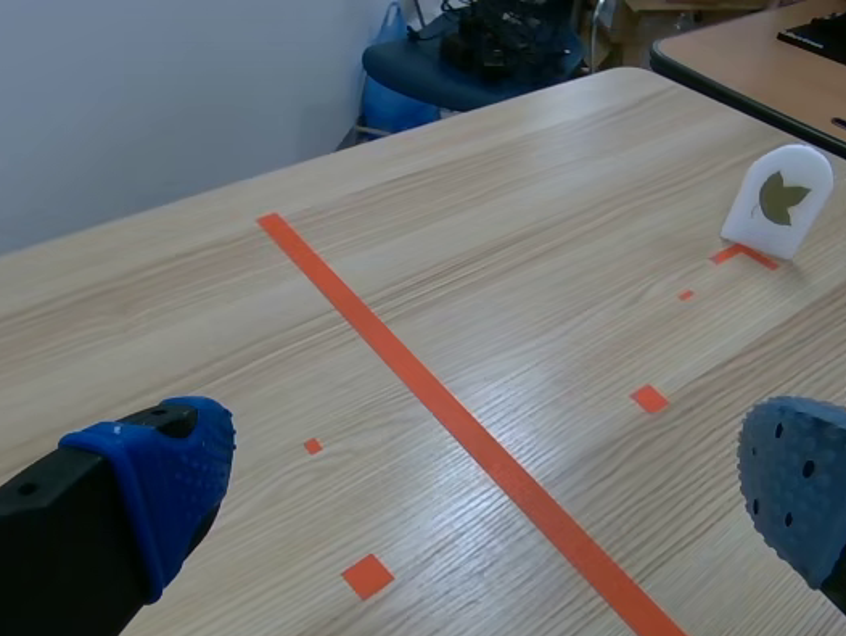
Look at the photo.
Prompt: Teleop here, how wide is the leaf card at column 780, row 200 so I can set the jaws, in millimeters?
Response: roughly 62 mm

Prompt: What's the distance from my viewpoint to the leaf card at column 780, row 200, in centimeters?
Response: Approximately 49.9 cm.

